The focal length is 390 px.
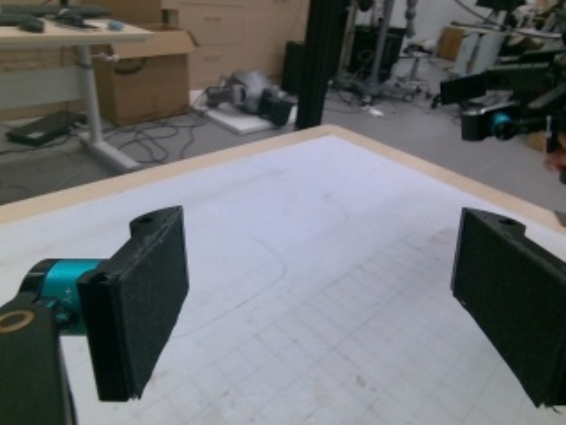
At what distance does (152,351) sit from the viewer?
0.259 ft

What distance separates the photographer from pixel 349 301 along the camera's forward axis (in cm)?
34.2

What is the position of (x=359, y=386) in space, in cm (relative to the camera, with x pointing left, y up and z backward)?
(-5.5, -12.4, -27.1)

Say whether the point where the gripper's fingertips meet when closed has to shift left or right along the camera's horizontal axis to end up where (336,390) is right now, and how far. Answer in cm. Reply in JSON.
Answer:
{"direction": "right", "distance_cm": 2.8}

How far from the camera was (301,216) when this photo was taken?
0.454 metres

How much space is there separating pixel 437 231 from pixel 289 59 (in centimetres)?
293.3

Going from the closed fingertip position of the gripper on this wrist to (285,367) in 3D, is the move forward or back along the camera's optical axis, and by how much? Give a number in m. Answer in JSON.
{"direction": "forward", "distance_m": 0.165}

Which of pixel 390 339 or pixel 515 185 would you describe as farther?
pixel 515 185

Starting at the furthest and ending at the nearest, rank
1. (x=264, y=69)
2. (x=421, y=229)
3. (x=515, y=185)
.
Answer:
(x=264, y=69), (x=515, y=185), (x=421, y=229)

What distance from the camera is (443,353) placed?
0.305m

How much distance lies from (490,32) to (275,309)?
13.065ft

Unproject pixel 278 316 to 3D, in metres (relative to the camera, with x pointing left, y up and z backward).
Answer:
(0.004, -0.086, -0.320)

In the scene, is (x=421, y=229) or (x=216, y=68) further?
(x=216, y=68)

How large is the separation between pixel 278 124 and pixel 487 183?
1305 millimetres

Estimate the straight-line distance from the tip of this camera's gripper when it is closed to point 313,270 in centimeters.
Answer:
26.7

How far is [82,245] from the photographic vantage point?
1.210ft

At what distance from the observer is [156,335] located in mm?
81

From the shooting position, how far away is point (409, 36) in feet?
11.762

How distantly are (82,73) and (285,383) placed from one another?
6.171 feet

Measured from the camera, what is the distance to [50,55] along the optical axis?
196.6 centimetres

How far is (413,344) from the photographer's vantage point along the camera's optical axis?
308 millimetres

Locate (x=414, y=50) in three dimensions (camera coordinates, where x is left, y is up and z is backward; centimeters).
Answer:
(-128.8, 158.3, -373.5)

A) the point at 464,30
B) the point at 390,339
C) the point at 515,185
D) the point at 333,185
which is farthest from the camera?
the point at 464,30

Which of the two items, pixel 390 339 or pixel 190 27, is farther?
pixel 190 27

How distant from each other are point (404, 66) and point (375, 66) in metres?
0.548

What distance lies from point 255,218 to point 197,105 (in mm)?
2448

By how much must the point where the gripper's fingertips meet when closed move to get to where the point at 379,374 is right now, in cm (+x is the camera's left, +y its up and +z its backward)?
(-6.1, -11.2, -16.8)
